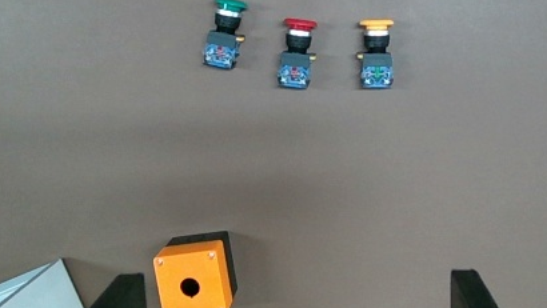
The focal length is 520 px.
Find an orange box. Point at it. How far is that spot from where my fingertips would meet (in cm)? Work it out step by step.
Where the fingertips would meet: pixel (298, 280), depth: about 16.4 cm
Orange box: pixel (194, 270), depth: about 57.0 cm
Ahead = object depth - fingertip depth = 57.0 - 16.4 = 40.6 cm
Right of the fingertips: about -14.3 cm
Down from the fingertips: about 13.7 cm
Distance = sqrt(ahead^2 + right^2 + down^2) = sqrt(40.6^2 + (-14.3)^2 + 13.7^2) = 45.2 cm
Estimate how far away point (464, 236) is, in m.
0.622
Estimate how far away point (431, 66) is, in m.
0.603
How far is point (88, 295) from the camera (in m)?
0.638
